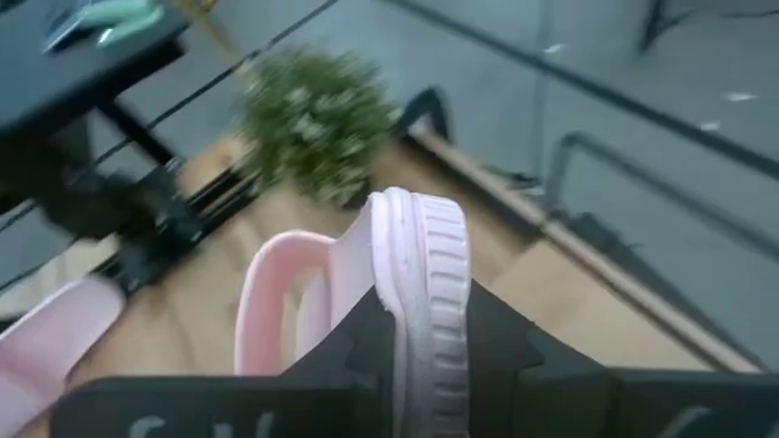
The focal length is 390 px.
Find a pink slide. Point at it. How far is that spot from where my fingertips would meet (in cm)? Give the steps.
Where the fingertips would meet: at (423, 287), depth: about 10.9 cm
Pink slide: at (50, 338), depth: about 49.6 cm
Forward = object depth - fingertip depth = 49.6 - 10.9 = 38.7 cm
Right of the fingertips: about -43.7 cm
Down from the fingertips: about 13.2 cm
Total distance = sqrt(forward^2 + right^2 + down^2) = sqrt(38.7^2 + (-43.7)^2 + 13.2^2) = 59.8 cm
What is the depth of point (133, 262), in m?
0.569
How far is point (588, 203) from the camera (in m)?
1.360
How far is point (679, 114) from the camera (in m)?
1.429
